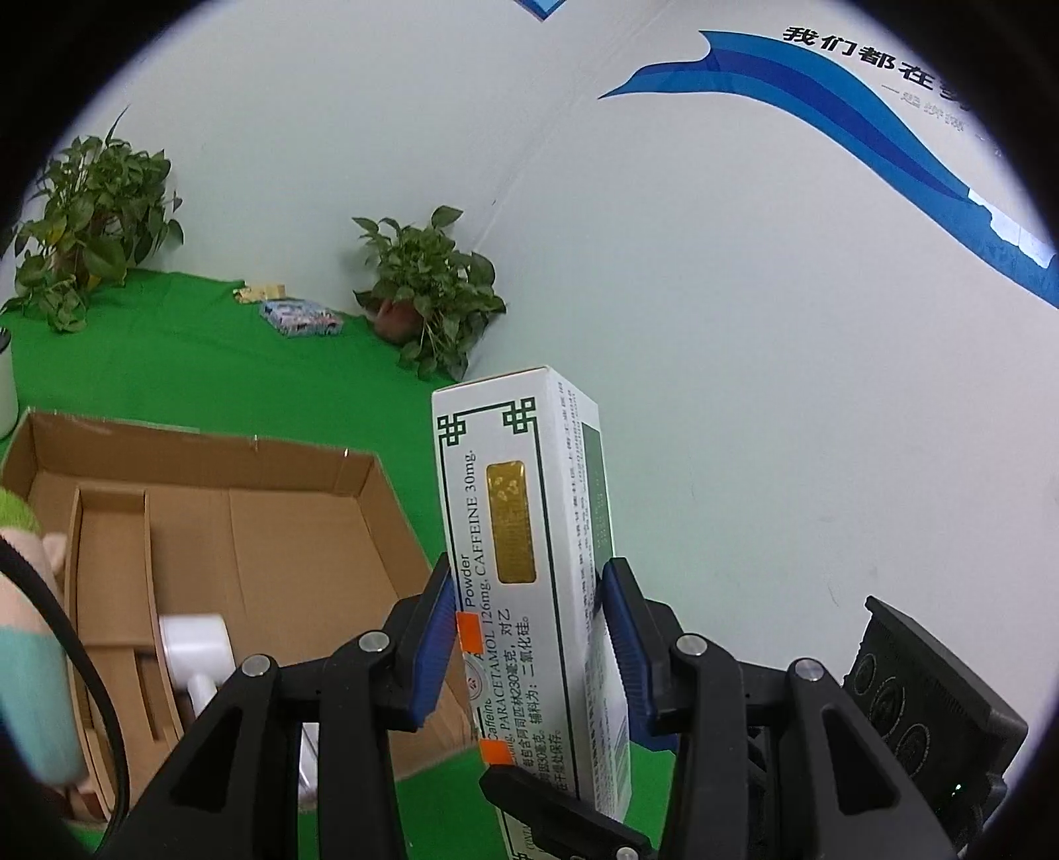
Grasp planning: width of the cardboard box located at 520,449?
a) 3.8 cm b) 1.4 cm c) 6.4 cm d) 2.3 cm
a)
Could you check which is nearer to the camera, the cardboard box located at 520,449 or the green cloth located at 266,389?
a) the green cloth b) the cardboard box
b)
